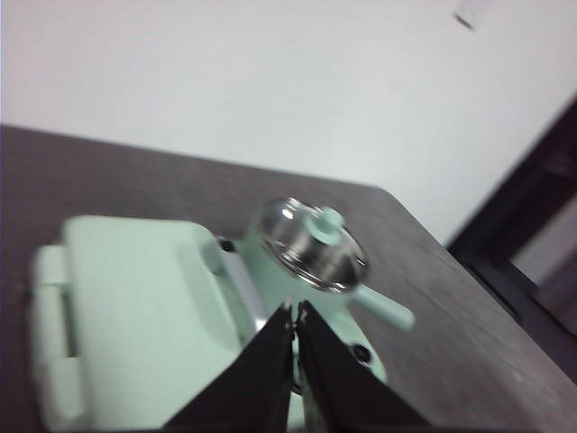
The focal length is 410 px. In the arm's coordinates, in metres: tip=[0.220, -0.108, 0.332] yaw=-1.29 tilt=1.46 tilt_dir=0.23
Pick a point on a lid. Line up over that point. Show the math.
Lid: pixel (307, 238)
Going straight down, the gripper lands: below the image
Gap right in the image ≈ 0.081 m
Gap up in the image ≈ 0.325 m
Image right, in the arm's axes = (cos(yaw), sin(yaw)) = (cos(-1.29), sin(-1.29)) = (0.277, -0.961)
Image up, in the arm's axes = (-sin(yaw), cos(yaw)) = (0.961, 0.277)
Move = gap right * image right + gap up * image up = 0.081 * (0.277, -0.961) + 0.325 * (0.961, 0.277) = (0.335, 0.012) m
New position = tip + move = (0.220, -0.108) + (0.335, 0.012) = (0.555, -0.096) m
Distance to move = sqrt(0.335^2 + 0.012^2) = 0.335 m
Lined up to begin with (within 0.02 m)? 0.335 >= 0.02, so no
